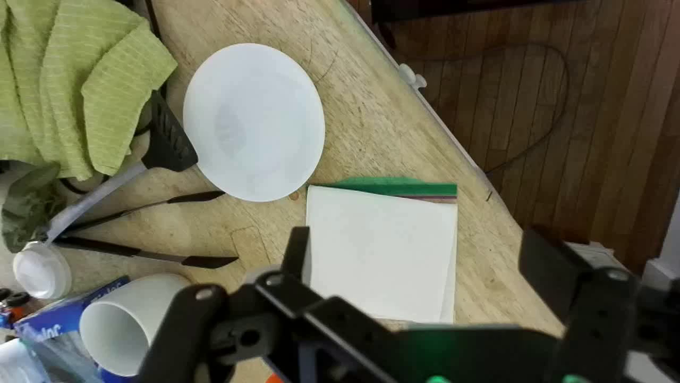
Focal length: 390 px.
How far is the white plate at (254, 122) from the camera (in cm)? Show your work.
Real size ≈ 17.4 cm
Opposite edges: (226, 46), (284, 197)
Size in the image = √((284 − 226)² + (197 − 46)²) = 162 px
Depth = focal length × real size / size in the image = 390 × 17.4 / 162 = 41.9 cm
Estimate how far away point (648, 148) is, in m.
1.154
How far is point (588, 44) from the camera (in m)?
1.129
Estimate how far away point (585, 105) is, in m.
1.171
